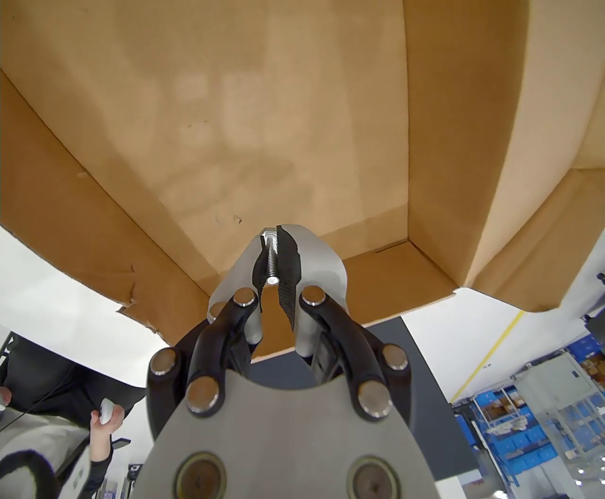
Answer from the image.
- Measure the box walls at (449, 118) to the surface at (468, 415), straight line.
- 266.4 in
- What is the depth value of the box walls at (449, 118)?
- 4.4 in
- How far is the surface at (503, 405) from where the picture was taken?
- 163.2 in
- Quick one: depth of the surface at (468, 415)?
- 172.5 in
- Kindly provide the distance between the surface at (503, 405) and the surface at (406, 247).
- 264.2 in
